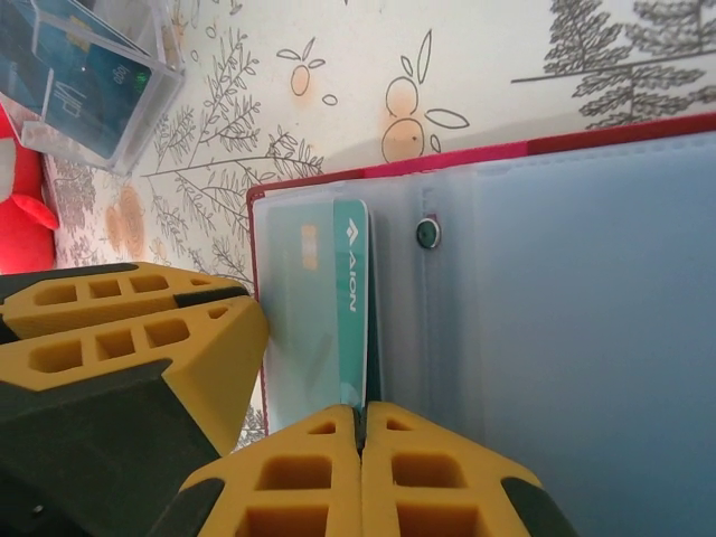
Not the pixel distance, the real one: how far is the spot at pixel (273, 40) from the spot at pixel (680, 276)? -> The spot at pixel (273, 40) and the spot at pixel (680, 276) are 12.0 centimetres apart.
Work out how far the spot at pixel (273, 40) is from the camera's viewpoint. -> Looking through the camera, the spot at pixel (273, 40) is about 13.1 centimetres away.
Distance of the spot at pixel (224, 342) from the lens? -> The depth of the spot at pixel (224, 342) is 11.3 centimetres.
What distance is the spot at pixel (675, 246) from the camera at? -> Seen from the camera, the spot at pixel (675, 246) lies at a depth of 6.2 centimetres.
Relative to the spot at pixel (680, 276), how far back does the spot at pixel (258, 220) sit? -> The range offset of the spot at pixel (258, 220) beyond the spot at pixel (680, 276) is 7.4 centimetres.
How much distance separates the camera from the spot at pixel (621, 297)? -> The range from the camera to the spot at pixel (621, 297) is 6.7 centimetres.
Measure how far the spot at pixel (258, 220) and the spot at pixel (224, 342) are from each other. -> The actual distance between the spot at pixel (258, 220) and the spot at pixel (224, 342) is close to 4.1 centimetres.
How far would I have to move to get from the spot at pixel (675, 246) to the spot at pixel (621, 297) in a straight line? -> Going straight from the spot at pixel (675, 246) to the spot at pixel (621, 297) covers 1.0 centimetres.
